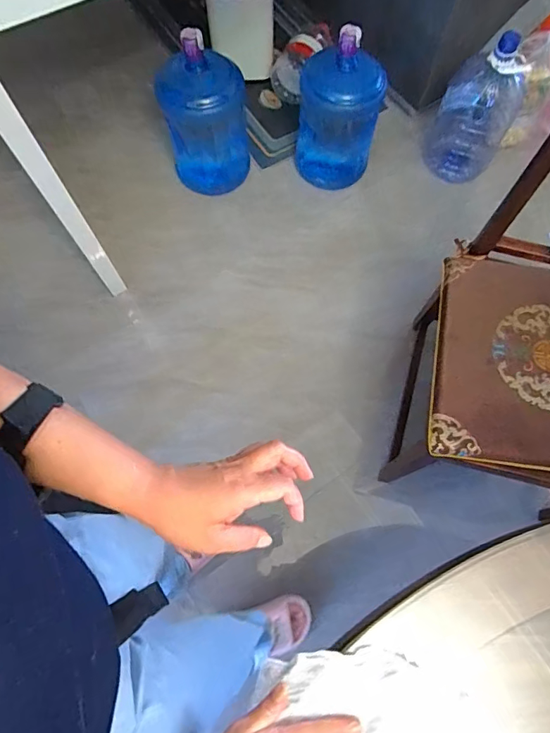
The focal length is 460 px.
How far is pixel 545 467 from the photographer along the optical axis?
831 mm

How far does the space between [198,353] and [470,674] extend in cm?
108.5

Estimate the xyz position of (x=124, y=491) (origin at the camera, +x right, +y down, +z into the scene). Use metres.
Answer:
(-0.115, 0.096, 0.359)

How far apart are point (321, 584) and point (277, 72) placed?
5.404 feet

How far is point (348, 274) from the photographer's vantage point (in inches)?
58.90

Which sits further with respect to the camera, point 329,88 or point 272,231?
point 272,231

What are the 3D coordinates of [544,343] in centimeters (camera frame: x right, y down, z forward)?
(54.8, -4.8, 90.7)

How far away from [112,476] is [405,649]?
35.2 cm

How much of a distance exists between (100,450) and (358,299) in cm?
119.1

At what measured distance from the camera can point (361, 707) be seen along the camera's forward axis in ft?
1.52

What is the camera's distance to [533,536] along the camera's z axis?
531 mm

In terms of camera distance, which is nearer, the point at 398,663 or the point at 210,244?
the point at 398,663

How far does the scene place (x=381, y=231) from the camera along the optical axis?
155.3cm

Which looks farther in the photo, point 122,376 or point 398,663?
point 122,376

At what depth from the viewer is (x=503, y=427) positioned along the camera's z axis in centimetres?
84.8

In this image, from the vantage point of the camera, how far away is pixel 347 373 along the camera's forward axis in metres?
1.35

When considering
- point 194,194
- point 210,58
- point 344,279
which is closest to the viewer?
point 210,58

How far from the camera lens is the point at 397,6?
145.6cm

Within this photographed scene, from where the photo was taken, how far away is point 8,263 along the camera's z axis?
1554 millimetres

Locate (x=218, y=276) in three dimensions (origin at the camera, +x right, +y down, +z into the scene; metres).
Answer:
(-0.184, -0.300, 1.520)

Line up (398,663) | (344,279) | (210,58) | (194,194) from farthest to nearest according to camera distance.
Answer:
(194,194), (344,279), (210,58), (398,663)

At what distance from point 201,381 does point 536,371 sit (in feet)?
2.84

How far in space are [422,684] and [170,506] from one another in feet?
1.09
